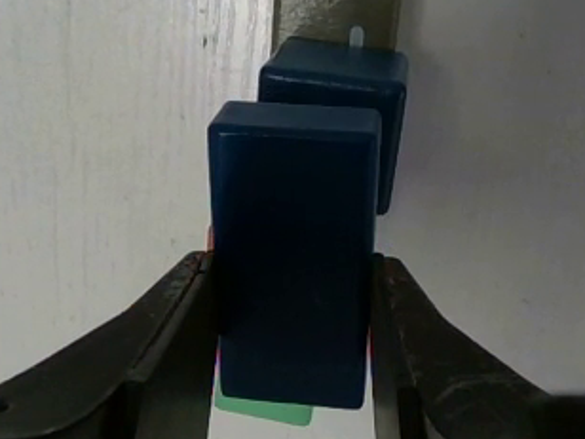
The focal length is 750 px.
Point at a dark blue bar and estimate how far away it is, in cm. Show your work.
Pixel: (291, 168)
Endpoints: (215, 251), (369, 258)
Size in the image = √((369 − 215)² + (258 − 251)²) = 154 px
Actual size ≈ 2.9 cm
Depth = focal length × actual size ÷ size in the image = 750 × 2.9 ÷ 154 = 14.1 cm
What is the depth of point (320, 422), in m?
0.261
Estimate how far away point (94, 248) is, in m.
0.243
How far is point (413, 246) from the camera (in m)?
0.228
